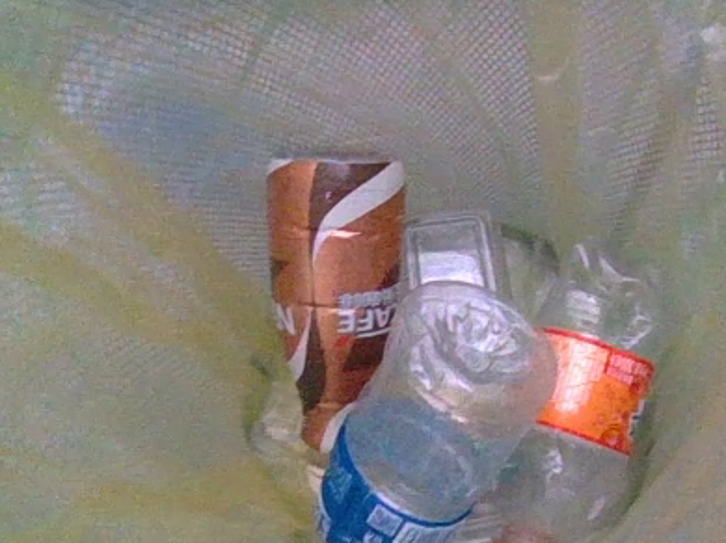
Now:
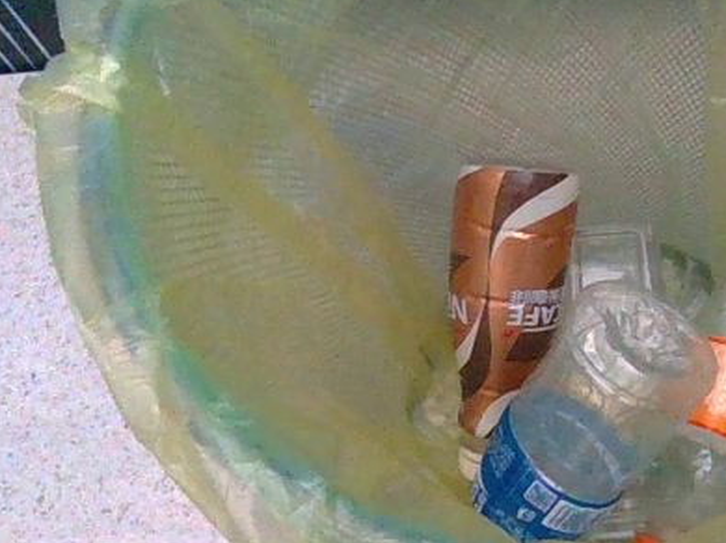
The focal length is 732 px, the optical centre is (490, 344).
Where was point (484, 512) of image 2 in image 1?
[330, 540]
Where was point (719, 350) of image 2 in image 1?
[562, 344]
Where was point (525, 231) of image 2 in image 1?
[348, 229]
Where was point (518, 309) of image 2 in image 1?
[349, 315]
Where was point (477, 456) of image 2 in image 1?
[321, 474]
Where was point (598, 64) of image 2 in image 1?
[413, 40]
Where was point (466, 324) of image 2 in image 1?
[294, 334]
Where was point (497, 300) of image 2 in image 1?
[325, 307]
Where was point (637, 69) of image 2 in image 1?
[456, 45]
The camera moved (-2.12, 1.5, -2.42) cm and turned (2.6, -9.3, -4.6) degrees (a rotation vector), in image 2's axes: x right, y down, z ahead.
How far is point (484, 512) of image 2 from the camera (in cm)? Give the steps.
Match in image 1: (330, 540)
Lens distortion: small
Corrected for the turn = (330, 540) rotated by (-2.6, 9.3, 4.6) degrees = (434, 562)
Parallax in x = 434 - 484 = -50 px
Pixels from centre = 434 - 490 = -56 px
Depth = (focal length * move right - pixels from centre * move ahead) / parallax = (732 * (-2.12) - (-56) * (-2.42)) / (-50) = (-1551.84 - 135.52) / (-50) = -1687.36 / (-50) = 33.7 cm
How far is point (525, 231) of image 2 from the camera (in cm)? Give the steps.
Match in image 1: (348, 229)
Lens distortion: small
Corrected for the turn = (348, 229) rotated by (-2.6, 9.3, 4.6) degrees = (477, 258)
Parallax in x = 477 - 525 = -48 px
Pixels from centre = 477 - 490 = -13 px
Depth = (focal length * move right - pixels from centre * move ahead) / parallax = (732 * (-2.12) - (-13) * (-2.42)) / (-48) = (-1551.84 - 31.46) / (-48) = -1583.3 / (-48) = 33.0 cm
